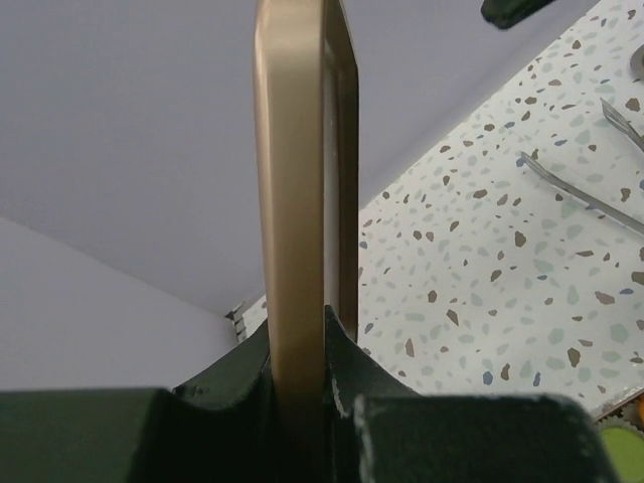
Is it pixel <277, 197> or pixel <502, 368> that's farther from the camera?
=> Pixel <502, 368>
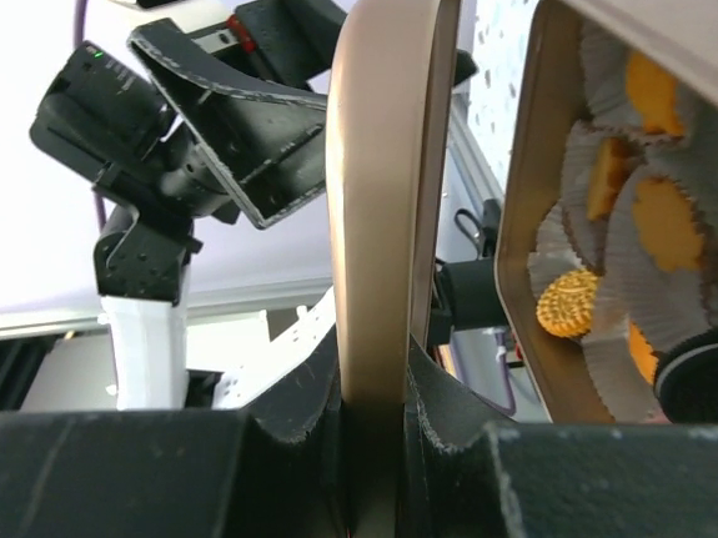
Is it pixel <664, 209> or pixel <321, 55> that's farther from the camera?
=> Pixel <321, 55>
